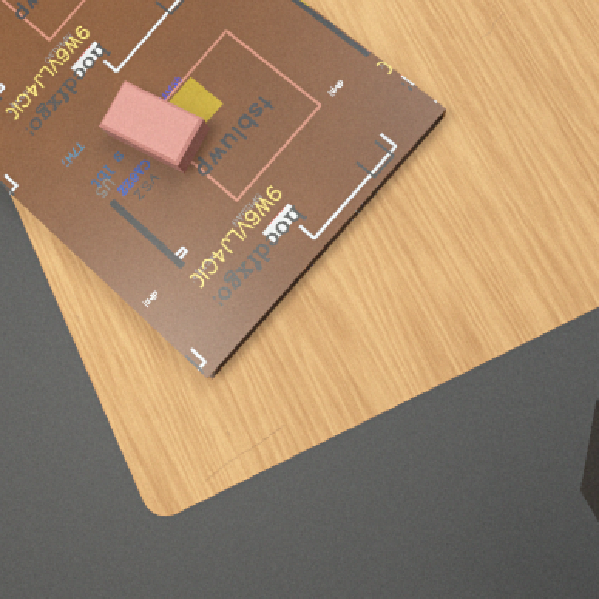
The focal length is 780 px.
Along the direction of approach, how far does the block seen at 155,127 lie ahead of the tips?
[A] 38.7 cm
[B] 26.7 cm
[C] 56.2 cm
[B] 26.7 cm
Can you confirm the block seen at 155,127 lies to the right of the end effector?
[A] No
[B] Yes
[A] No
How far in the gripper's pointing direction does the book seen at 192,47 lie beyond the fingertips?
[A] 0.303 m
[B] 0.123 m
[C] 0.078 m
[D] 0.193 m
[A] 0.303 m
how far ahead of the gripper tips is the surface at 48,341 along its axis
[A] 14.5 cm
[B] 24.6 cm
[B] 24.6 cm
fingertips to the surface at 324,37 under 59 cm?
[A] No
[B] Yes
[B] Yes
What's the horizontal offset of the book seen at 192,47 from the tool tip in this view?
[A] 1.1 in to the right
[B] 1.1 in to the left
[B] 1.1 in to the left
